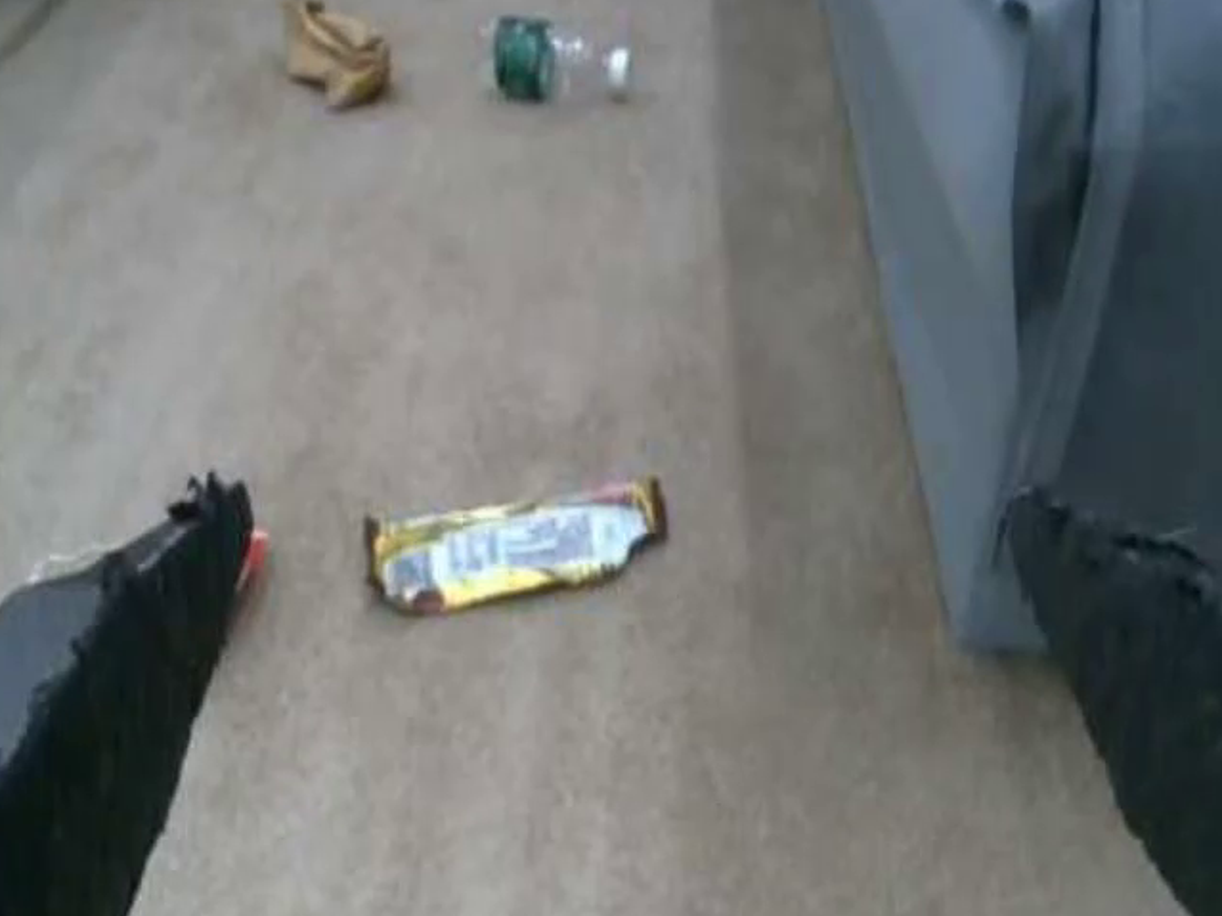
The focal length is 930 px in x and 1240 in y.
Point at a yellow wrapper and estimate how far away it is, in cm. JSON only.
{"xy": [515, 545], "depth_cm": 62.8}
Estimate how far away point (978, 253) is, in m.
0.416
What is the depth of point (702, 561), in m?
0.620
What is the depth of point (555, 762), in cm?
54.0
